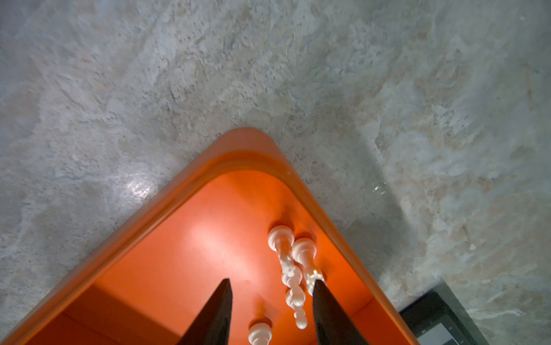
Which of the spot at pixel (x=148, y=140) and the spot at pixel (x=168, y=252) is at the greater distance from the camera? The spot at pixel (x=168, y=252).
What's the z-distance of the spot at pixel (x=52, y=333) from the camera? 12.3 centimetres.
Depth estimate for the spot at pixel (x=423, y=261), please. 16.9 centimetres.
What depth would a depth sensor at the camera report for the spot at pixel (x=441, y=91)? 11.9 centimetres.
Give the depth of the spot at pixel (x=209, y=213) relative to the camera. 12.2 centimetres.
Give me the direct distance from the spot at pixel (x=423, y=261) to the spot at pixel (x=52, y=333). 27.7 centimetres.
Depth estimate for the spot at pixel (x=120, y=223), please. 12.0 centimetres.
